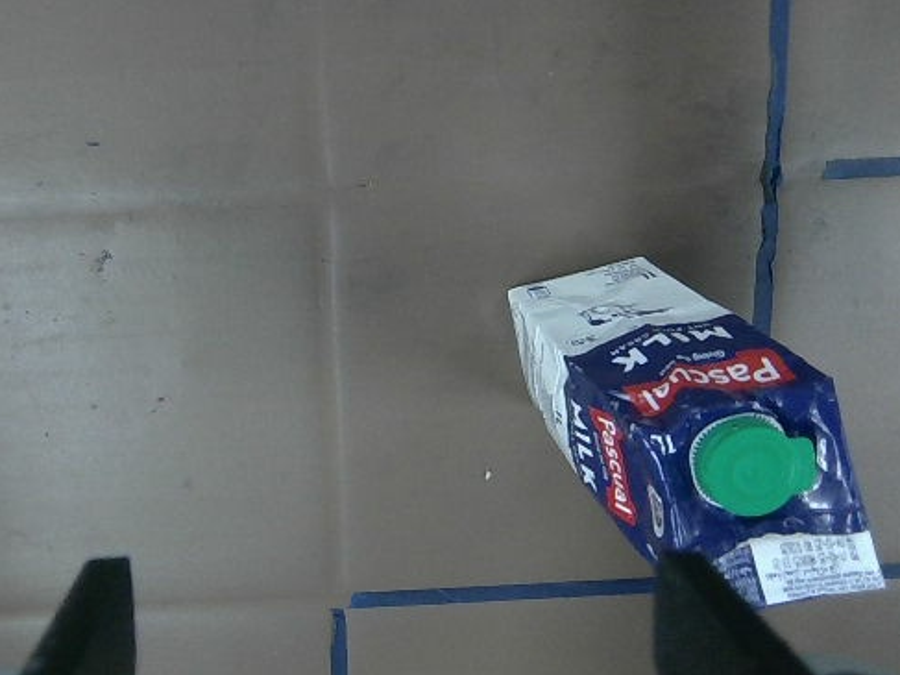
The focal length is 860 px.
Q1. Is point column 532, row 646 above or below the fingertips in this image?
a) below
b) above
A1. a

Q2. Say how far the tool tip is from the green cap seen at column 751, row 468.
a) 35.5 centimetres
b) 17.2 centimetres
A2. b

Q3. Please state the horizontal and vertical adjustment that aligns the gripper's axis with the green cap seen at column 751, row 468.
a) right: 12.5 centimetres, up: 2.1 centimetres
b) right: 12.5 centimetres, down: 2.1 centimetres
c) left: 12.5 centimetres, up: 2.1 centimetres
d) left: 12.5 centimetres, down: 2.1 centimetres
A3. b

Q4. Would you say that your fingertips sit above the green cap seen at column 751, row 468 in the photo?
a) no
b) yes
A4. a

